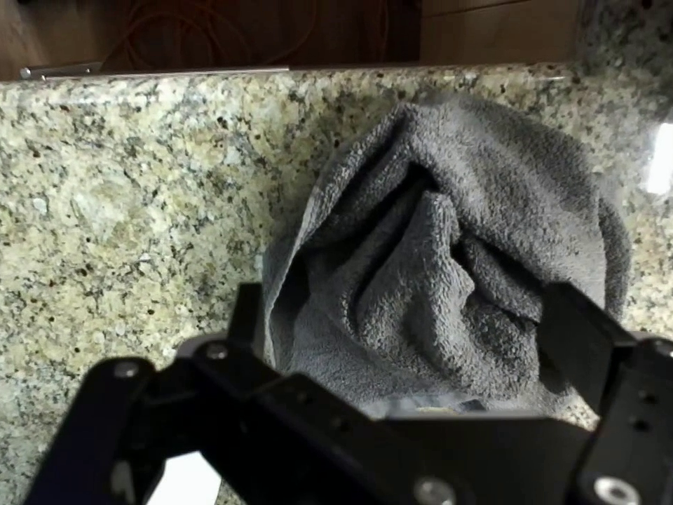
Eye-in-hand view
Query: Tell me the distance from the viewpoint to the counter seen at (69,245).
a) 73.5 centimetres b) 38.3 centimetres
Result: b
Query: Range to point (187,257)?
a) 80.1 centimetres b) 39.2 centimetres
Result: b
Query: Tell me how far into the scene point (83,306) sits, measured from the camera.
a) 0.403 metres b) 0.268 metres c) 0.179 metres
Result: a
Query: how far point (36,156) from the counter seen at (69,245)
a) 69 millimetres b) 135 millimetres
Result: a
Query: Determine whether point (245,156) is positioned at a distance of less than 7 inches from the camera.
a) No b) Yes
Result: a
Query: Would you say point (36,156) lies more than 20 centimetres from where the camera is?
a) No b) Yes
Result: b
